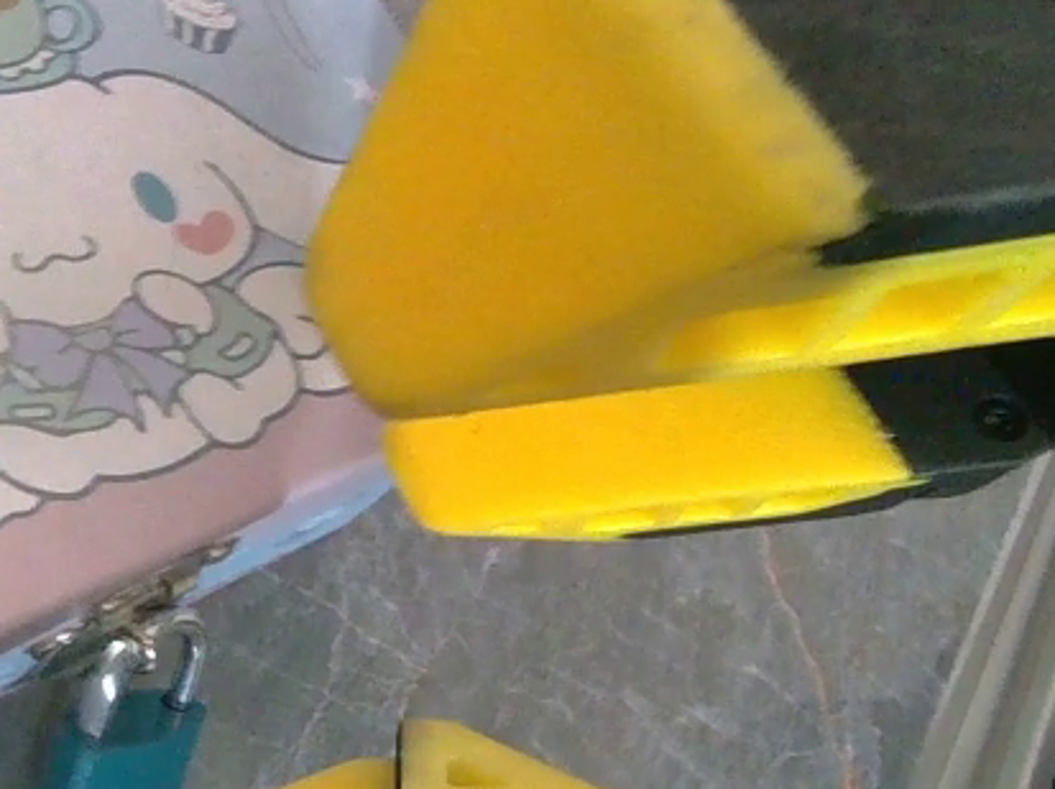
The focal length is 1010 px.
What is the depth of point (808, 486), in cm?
11.6
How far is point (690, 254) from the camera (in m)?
0.059
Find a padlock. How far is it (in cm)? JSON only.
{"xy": [118, 767], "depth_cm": 15.3}
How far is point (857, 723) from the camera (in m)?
0.278
